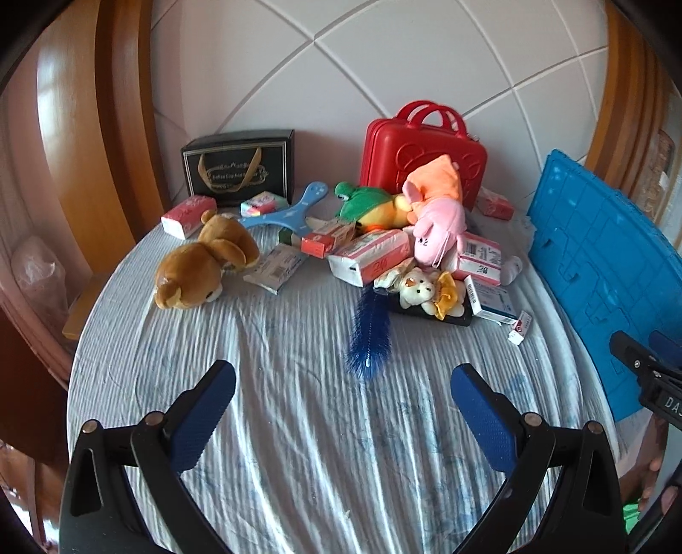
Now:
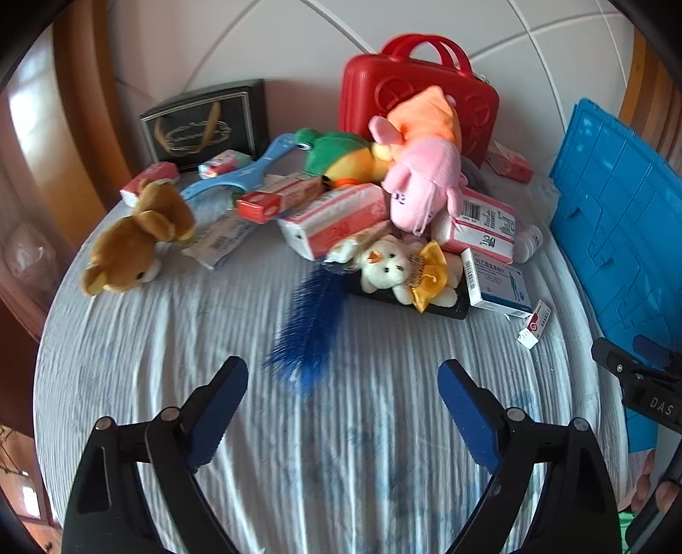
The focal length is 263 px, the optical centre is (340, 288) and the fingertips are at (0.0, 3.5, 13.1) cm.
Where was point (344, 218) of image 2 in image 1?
[384, 255]
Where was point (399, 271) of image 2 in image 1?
[427, 291]
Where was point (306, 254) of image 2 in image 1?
[355, 282]
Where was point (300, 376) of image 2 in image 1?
[361, 370]
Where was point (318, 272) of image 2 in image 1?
[366, 294]
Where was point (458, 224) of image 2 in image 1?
[462, 258]
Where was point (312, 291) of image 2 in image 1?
[364, 308]
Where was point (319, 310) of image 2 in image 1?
[374, 320]
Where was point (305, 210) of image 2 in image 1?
[354, 249]
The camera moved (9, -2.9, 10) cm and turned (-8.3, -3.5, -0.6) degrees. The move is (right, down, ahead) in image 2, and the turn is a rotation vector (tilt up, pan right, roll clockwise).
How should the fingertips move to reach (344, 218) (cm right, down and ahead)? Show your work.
In image 1: (384, 255)
Lens distortion: small
With the camera's turn undone = (384, 255) rotated by (8.3, 3.5, 0.6) degrees = (403, 215)
Parallax in x = 403 - 344 = 59 px
Pixels from centre = 403 - 340 = 63 px
Depth = (focal length * move right - pixels from centre * move ahead) / parallax = (263 * 9 - 63 * 10) / 59 = (2367 - 630) / 59 = 1737 / 59 = 29.4 cm
Right of the camera ≈ 0.5 cm
Down from the camera ≈ -8.0 cm
From the fingertips = (right, down, depth) - fingertips = (0.5, -8.0, 29.4) - (0.0, 3.5, 13.1) = (0.5, -11.5, 16.3) cm
Would the fingertips close on that exact spot? no
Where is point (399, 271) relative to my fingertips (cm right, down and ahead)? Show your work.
In image 1: (427, 291)
Lens distortion: too large to triangulate
Estimated depth ≈ 25.3 cm
Right of the camera = (x - centre x) * depth / focal length = (399 - 340) * 25.3 / 263 = 5.7 cm
Down from the camera = (y - centre y) * depth / focal length = (271 - 288) * 25.3 / 263 = -1.6 cm
From the fingertips = (right, down, depth) - fingertips = (5.7, -1.6, 25.3) - (0.0, 3.5, 13.1) = (5.7, -5.1, 12.2) cm
Would the fingertips close on that exact spot? no
